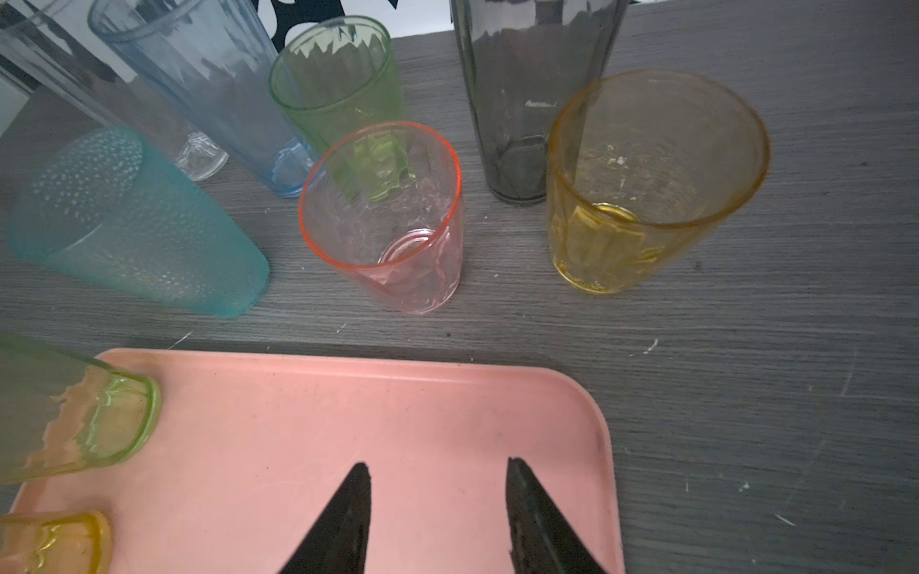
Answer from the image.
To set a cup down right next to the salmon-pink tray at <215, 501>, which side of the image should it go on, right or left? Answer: left
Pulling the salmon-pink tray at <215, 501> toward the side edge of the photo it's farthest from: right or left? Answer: right
